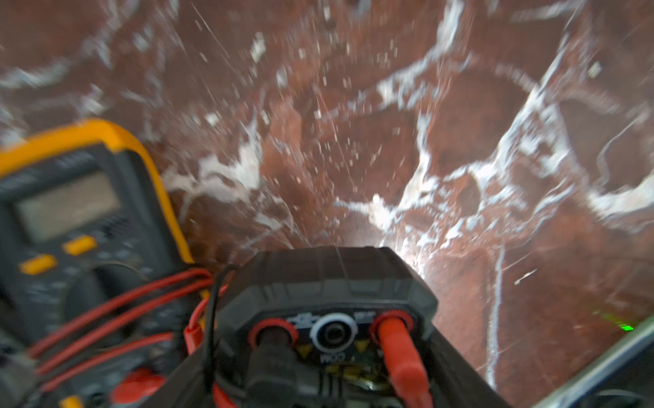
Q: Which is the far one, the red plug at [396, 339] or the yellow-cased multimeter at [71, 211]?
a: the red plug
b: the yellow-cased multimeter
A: b
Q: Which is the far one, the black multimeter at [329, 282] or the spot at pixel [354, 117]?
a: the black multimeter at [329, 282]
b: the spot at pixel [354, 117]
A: b
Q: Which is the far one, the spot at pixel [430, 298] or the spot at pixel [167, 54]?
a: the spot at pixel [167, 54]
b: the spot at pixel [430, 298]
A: a
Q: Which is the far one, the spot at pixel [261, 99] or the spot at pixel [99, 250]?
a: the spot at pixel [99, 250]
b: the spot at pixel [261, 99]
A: b
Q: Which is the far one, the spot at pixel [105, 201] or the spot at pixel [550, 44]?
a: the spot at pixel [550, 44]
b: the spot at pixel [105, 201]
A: a
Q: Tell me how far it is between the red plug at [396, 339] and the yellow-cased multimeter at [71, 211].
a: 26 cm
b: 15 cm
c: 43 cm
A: b
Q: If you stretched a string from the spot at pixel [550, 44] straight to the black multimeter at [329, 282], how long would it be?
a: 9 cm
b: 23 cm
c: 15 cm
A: b
